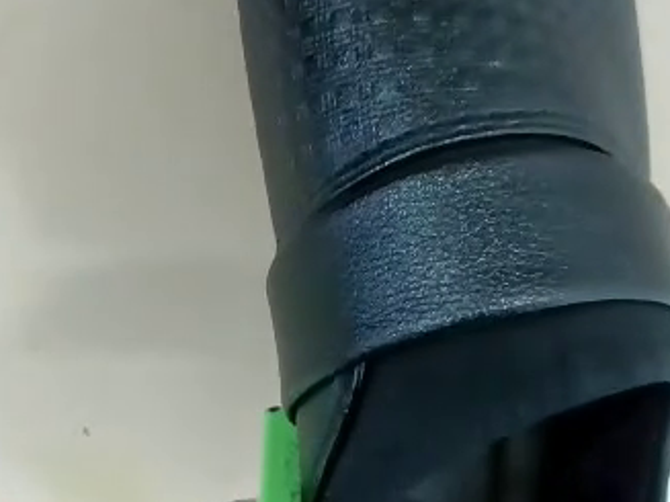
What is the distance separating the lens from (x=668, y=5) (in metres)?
0.194

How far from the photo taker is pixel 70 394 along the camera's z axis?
25.2 centimetres

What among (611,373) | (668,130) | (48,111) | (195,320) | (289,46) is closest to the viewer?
(611,373)

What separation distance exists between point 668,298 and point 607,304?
0.035 ft

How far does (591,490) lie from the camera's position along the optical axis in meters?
0.106

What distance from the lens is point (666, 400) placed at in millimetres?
98

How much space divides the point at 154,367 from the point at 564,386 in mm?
187

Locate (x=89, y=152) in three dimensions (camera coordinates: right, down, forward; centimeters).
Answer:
(-7.0, -2.8, 20.2)

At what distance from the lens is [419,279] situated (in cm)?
9.1

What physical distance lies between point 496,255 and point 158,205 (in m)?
0.145

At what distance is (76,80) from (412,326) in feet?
0.460

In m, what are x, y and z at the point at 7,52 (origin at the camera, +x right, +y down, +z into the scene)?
(-0.088, -0.055, 0.183)

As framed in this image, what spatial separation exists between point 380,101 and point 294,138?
1.6 centimetres

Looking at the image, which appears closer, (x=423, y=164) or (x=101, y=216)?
(x=423, y=164)

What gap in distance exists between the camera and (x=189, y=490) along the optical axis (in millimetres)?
286

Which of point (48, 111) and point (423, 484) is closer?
point (423, 484)

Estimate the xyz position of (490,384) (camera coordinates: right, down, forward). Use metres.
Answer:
(0.019, 0.016, 0.087)

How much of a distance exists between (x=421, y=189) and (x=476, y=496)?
0.171 feet

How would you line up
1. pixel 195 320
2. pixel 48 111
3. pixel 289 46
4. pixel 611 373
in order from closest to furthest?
1. pixel 611 373
2. pixel 289 46
3. pixel 48 111
4. pixel 195 320

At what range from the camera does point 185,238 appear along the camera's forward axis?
8.71 inches

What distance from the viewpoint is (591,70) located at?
0.102m

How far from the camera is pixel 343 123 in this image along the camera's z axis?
0.103 metres

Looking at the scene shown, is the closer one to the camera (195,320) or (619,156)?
(619,156)
